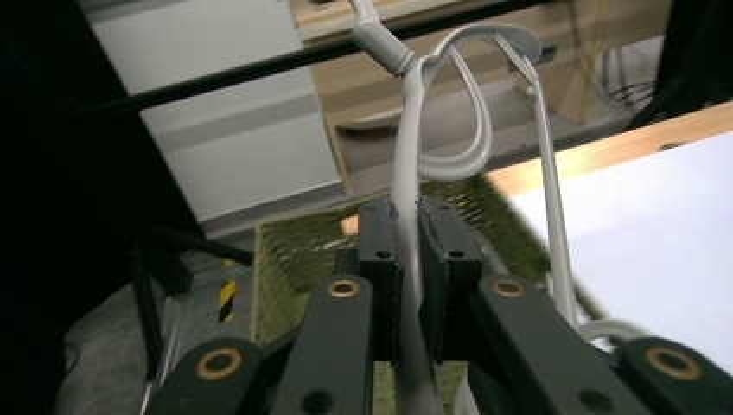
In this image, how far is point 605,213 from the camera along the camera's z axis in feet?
1.60

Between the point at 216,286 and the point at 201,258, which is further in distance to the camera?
the point at 201,258

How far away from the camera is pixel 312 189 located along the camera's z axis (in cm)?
158.4

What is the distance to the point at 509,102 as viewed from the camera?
206.4cm

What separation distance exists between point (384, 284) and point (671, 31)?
5.940 feet

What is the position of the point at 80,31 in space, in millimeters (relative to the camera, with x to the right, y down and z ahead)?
(-747, -458, 970)

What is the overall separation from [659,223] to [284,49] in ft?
3.88

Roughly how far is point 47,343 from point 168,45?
3.174 feet

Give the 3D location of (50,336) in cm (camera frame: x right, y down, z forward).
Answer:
(-94.0, 38.2, 110.6)

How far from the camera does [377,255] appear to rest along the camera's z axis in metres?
0.08

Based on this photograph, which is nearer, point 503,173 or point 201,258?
point 503,173

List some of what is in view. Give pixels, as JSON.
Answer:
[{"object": "hanger", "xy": [407, 147]}]

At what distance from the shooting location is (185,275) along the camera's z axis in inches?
52.93

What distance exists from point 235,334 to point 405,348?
1.23 metres

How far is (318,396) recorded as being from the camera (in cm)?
5.1

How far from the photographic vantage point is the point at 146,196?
47.46 inches

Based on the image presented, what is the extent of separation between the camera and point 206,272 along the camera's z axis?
1.40 metres

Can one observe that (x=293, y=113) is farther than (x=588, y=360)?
Yes
